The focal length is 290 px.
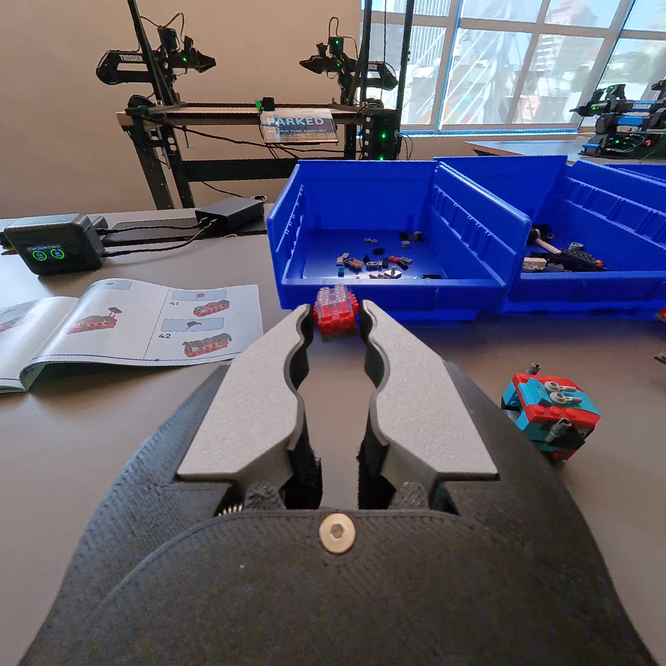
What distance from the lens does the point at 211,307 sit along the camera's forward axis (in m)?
0.318

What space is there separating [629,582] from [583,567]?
15.7cm

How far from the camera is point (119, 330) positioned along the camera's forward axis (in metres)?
0.261

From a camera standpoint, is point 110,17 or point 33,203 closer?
point 110,17

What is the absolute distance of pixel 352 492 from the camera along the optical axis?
0.171 m

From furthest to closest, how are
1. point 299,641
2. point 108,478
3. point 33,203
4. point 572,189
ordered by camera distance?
point 33,203 > point 572,189 > point 108,478 > point 299,641

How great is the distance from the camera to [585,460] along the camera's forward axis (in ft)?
0.609

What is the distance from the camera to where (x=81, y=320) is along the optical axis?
259 millimetres

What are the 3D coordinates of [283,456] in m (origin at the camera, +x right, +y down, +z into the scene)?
(-0.012, 0.029, 0.069)

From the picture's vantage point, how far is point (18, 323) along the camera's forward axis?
0.921ft

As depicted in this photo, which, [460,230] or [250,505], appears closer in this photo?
[250,505]

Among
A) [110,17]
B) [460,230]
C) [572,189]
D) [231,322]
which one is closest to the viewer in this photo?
[231,322]

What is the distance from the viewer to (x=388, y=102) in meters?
2.377

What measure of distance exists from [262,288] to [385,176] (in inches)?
10.61

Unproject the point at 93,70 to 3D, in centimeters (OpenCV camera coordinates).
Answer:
(-148.7, -163.1, 184.8)

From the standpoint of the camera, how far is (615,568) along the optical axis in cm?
14.2

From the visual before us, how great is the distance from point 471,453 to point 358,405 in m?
0.156

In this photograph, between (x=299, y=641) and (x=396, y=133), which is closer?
(x=299, y=641)

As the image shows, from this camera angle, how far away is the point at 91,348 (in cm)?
23.7

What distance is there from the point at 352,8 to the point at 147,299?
106.50 inches

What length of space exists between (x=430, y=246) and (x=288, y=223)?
9.23 inches

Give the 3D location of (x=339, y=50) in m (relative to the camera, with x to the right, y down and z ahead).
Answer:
(0.032, -1.431, 1.496)

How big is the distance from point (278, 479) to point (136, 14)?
1.663 m
